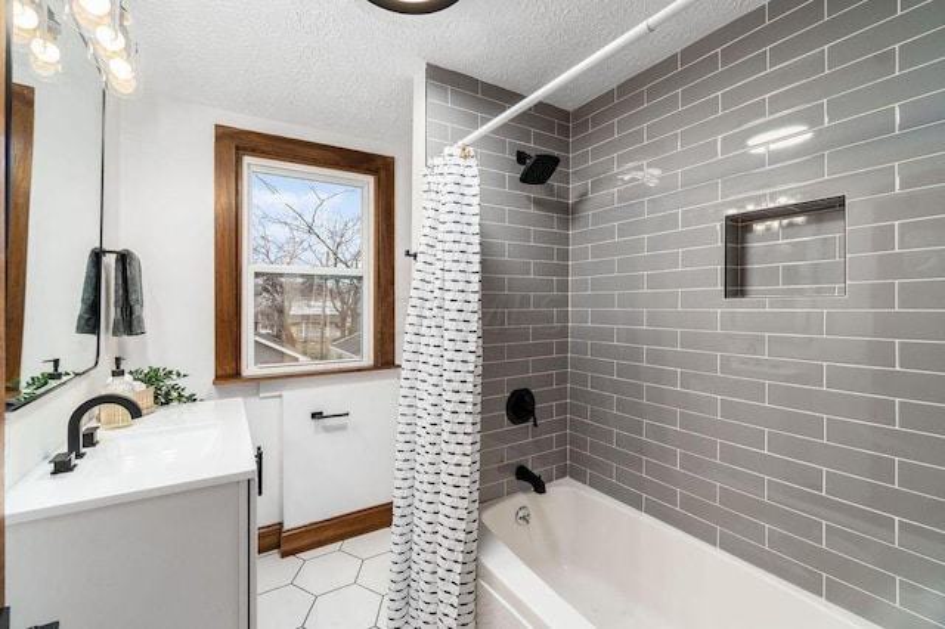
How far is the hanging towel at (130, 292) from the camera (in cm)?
173.8
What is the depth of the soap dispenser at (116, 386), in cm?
150.0
